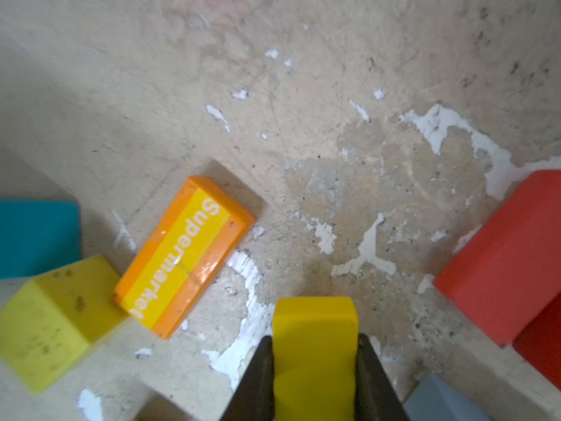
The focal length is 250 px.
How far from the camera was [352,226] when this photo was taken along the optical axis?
0.105 metres

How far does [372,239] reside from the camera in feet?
0.343

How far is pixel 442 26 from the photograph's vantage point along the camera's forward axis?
9.2 centimetres

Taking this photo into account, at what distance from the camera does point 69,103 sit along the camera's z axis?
4.74 inches

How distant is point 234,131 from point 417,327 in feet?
0.369

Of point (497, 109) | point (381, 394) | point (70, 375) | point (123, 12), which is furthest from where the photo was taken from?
point (70, 375)

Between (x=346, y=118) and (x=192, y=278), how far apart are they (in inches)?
3.36

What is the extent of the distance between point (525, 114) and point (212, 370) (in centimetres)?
17.0

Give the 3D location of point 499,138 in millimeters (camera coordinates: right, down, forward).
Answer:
(89, -27, 92)

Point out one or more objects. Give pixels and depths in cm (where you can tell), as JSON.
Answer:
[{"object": "teal block", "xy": [9, 237]}, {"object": "red block", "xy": [527, 257], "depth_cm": 8.1}, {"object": "orange block", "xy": [184, 257], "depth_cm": 10.3}, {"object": "table", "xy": [340, 101], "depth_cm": 10.1}, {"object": "yellow block", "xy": [314, 358], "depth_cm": 8.1}, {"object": "yellow cube", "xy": [52, 322], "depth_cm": 9.7}]

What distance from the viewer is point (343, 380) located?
0.263 feet

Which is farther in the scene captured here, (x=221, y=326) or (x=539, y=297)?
(x=221, y=326)

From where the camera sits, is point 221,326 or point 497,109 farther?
point 221,326

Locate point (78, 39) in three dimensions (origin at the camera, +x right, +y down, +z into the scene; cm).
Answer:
(-8.3, -6.7, 11.7)

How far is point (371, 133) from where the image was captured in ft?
0.329

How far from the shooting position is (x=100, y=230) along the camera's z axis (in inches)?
4.89

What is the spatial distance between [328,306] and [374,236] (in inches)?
1.43

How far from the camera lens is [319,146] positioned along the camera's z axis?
0.342 ft
